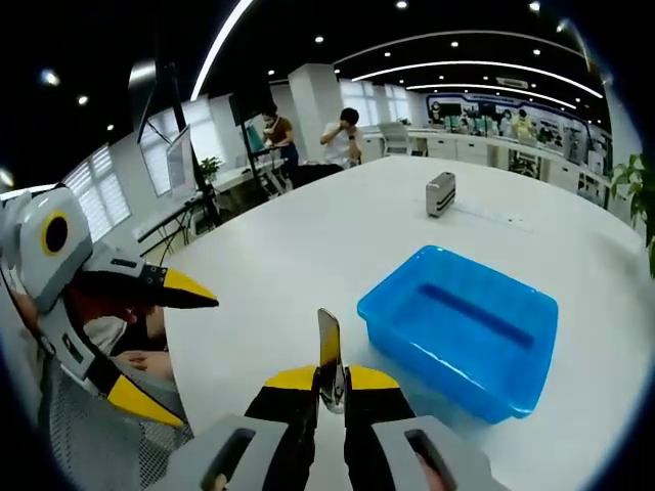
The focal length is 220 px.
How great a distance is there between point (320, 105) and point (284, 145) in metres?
1.78

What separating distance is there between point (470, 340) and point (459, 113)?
537.3cm

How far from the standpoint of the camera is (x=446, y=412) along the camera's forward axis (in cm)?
12.4

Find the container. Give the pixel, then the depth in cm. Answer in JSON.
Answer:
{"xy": [473, 393], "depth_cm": 10.4}

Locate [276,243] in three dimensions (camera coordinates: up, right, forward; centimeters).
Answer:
(3.3, -10.7, 41.9)

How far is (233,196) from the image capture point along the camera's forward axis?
2.28 m

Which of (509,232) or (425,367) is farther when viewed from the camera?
(509,232)

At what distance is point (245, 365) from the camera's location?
0.20 metres

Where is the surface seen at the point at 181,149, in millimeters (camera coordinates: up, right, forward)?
(378, -508, 536)

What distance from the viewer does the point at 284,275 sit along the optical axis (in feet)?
1.07

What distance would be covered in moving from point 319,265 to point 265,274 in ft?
0.30

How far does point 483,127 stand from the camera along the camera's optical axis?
3311 millimetres

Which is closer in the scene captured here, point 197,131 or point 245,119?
point 245,119

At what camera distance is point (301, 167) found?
7.197 feet

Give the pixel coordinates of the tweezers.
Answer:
[328, 344]

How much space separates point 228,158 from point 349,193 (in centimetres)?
413.4

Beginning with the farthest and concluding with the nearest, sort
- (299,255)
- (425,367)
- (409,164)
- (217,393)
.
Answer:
1. (409,164)
2. (299,255)
3. (217,393)
4. (425,367)

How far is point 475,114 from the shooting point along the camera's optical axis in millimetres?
3450

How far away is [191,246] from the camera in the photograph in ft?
1.76
